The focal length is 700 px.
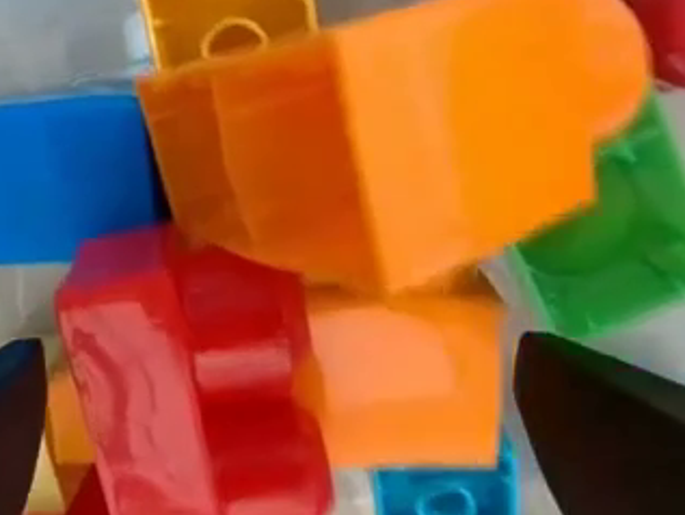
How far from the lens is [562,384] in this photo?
101 millimetres

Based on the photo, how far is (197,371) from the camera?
11.1 cm

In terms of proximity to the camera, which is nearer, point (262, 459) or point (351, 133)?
point (351, 133)

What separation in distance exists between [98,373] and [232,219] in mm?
32

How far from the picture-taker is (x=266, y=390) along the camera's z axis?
116 mm

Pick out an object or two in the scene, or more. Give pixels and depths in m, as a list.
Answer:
- red brick [182,410]: 0.109 m

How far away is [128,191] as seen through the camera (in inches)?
4.95

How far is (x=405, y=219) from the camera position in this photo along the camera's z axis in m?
0.089

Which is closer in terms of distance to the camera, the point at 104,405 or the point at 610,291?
the point at 104,405

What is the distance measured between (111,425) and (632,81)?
0.307 ft

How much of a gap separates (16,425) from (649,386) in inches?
3.17

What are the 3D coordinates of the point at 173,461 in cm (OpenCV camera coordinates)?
(-2.7, 3.3, 11.1)

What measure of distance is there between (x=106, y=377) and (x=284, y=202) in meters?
0.040

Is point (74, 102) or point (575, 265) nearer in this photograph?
point (74, 102)

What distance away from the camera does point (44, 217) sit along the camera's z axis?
12.8 cm

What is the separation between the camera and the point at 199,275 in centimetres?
11.3

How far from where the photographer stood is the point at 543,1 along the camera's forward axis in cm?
9.7

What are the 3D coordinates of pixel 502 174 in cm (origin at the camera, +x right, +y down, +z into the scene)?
(2.0, -1.1, 9.5)
